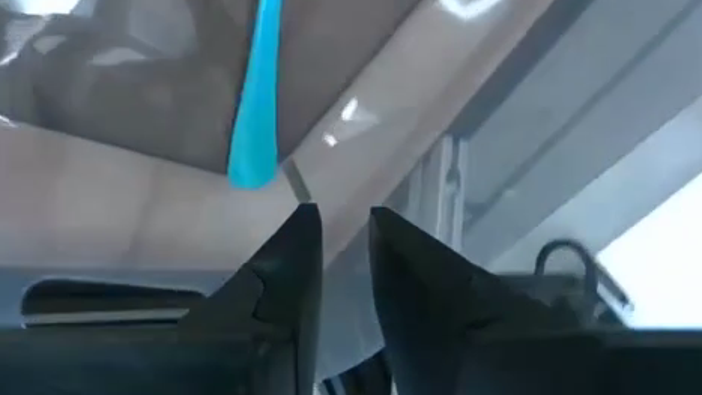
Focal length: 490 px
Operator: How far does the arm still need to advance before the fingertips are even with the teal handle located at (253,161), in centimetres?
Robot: I'd say 8.2 centimetres.
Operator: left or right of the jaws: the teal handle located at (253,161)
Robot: Pretty sure it's left.
